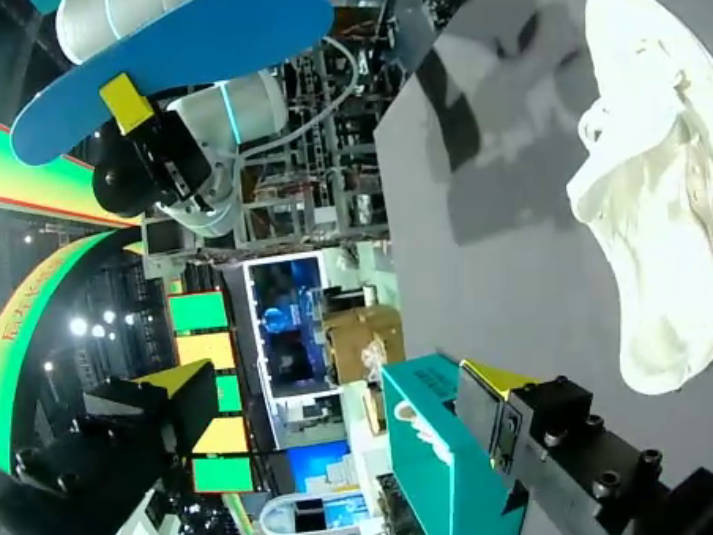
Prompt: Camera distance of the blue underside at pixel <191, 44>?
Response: 6.4 inches

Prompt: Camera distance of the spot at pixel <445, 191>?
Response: 23.2 inches

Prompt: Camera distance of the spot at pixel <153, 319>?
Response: 235.3 inches

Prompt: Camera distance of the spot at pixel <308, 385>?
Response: 246.3 inches

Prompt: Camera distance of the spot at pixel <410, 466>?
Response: 28.3 inches

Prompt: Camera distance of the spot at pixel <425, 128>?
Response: 24.2 inches

